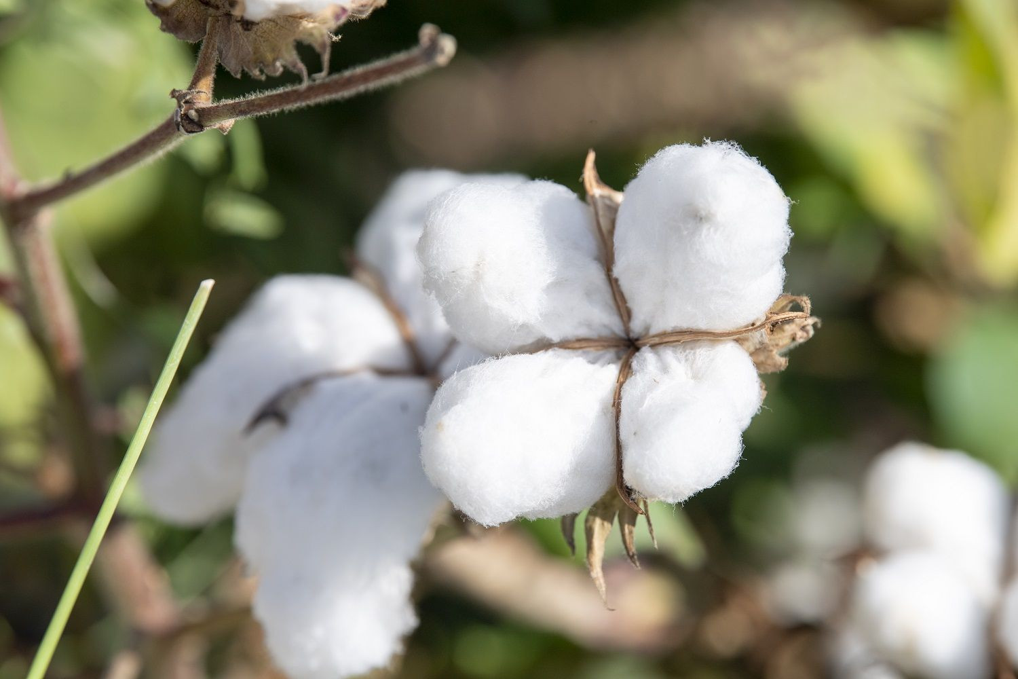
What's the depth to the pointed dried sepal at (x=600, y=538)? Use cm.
30.3 cm
